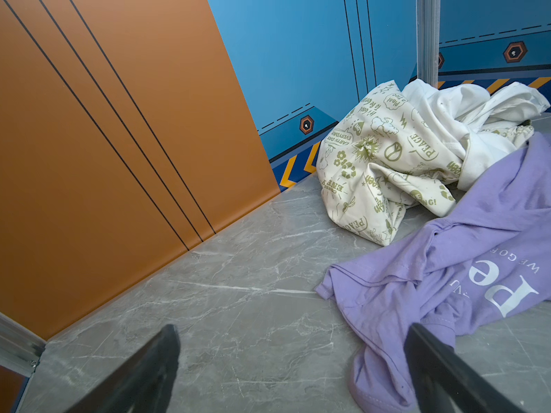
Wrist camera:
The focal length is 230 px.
<question>Relative to the gripper's current aim, how far over and up or down is the white cloth near [418, 139]? A rough figure will do.</question>
<answer>20cm to the right; 1cm up.</answer>
<question>Do you need to move left to be aligned with the lavender cloth near [539, 227]? Reply YES or NO.</question>
<answer>NO.</answer>
<question>In the direction the gripper is pointing, how far off is the white cloth near [418, 139]? A rough figure will do.</question>
<answer>Approximately 30cm.</answer>
